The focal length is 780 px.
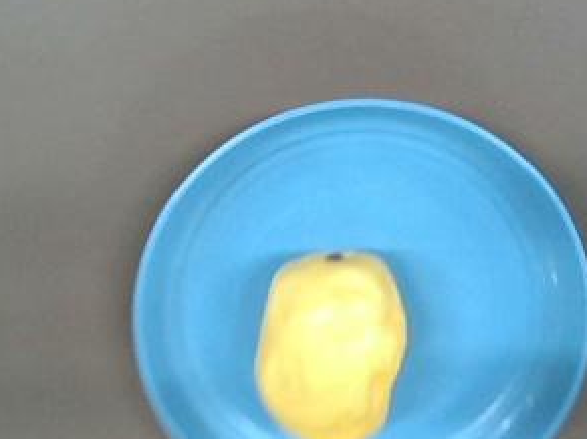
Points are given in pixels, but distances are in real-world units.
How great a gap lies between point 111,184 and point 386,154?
11.9 centimetres

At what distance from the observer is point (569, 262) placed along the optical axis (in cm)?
32.7

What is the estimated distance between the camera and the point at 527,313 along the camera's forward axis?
0.34 m

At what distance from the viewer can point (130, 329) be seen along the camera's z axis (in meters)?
0.36

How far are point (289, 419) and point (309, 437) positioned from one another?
1.4 centimetres

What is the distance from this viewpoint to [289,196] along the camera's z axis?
341 mm

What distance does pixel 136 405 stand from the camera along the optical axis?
0.37m

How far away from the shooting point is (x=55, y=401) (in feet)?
1.22

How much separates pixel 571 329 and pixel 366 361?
0.310ft

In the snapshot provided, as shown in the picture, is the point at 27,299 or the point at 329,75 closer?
the point at 329,75

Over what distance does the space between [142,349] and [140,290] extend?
2.7 cm

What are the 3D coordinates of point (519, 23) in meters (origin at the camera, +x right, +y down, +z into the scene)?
(0.093, -0.080, 0.324)

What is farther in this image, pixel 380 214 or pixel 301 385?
pixel 380 214

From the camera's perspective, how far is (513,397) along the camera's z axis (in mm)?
352

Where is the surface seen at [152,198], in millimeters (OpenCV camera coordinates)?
(-61, -9, 348)

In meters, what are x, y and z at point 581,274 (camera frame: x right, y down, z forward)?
(0.122, 0.023, 0.323)

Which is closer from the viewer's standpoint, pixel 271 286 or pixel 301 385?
pixel 301 385

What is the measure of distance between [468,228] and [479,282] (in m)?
0.03

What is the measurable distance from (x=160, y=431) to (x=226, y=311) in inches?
2.82

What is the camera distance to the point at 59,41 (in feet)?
1.10

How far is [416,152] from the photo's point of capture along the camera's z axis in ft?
1.09
